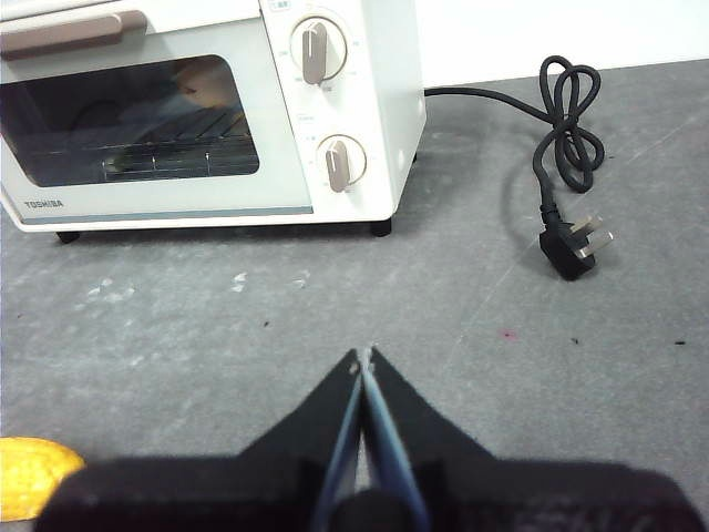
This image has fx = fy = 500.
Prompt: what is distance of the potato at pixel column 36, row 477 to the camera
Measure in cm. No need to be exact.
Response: roughly 23 cm

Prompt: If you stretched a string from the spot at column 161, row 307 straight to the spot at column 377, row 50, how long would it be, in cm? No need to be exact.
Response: roughly 24 cm

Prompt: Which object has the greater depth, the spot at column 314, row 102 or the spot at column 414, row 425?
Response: the spot at column 314, row 102

